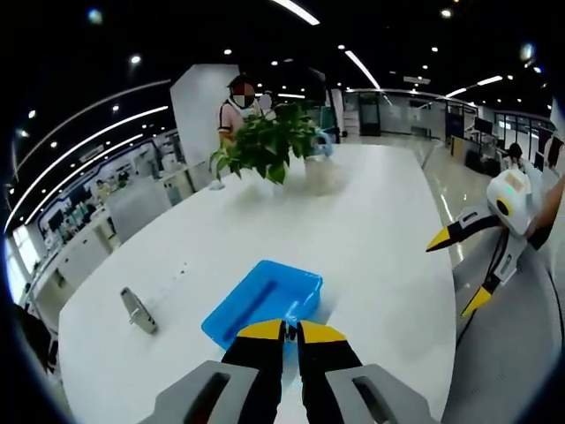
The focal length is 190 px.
> I'd like to know which is nearer the camera: the spot at (287, 155) or the spot at (205, 87).
the spot at (287, 155)
> Estimate the distance from the camera to the spot at (424, 117). A rough figure will do. Write numbers in words.
four hundred twenty centimetres
> ok so the spot at (184, 326) and the spot at (384, 169), which one is further away from the camera in this shot
the spot at (384, 169)
> Which is farther out, the spot at (301, 94) or the spot at (354, 362)?
the spot at (301, 94)
> How far off is the spot at (205, 87) from the spot at (354, 362)? A rough figure will do. Write numbers in words.
three hundred sixty-two centimetres
> Say how far the spot at (384, 169) is from the spot at (424, 117). A rough figure will do. Write numbers in words.
six hundred twenty centimetres
